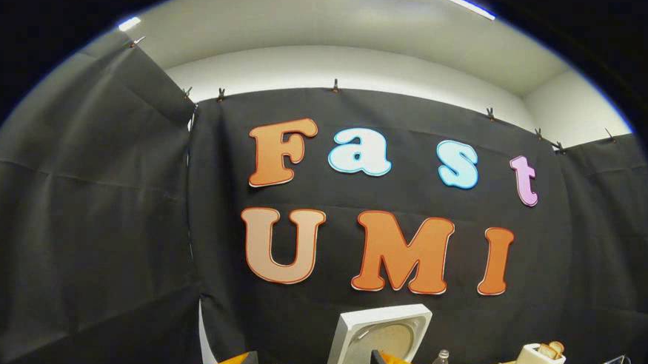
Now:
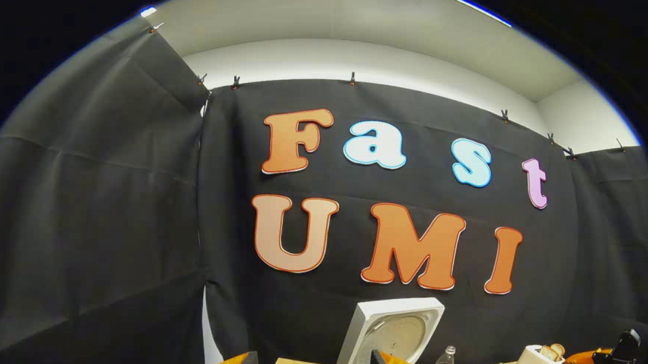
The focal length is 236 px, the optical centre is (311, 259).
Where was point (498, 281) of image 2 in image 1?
[491, 282]
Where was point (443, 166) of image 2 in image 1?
[429, 170]
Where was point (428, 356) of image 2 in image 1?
[421, 361]
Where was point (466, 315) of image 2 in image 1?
[461, 317]
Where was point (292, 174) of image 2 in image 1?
[279, 186]
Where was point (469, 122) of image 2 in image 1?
[453, 123]
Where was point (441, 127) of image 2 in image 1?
[426, 130]
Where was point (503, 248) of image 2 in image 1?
[494, 249]
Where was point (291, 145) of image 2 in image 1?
[276, 157]
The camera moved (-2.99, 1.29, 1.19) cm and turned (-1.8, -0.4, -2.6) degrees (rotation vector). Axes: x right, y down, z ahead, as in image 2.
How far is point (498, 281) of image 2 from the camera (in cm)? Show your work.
Same point in image 1: (491, 282)
Lens distortion: too large to triangulate
Depth by eye: about 71.5 cm
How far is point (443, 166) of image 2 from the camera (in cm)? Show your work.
Same point in image 1: (429, 170)
Lens distortion: too large to triangulate
Depth by eye: about 70.5 cm
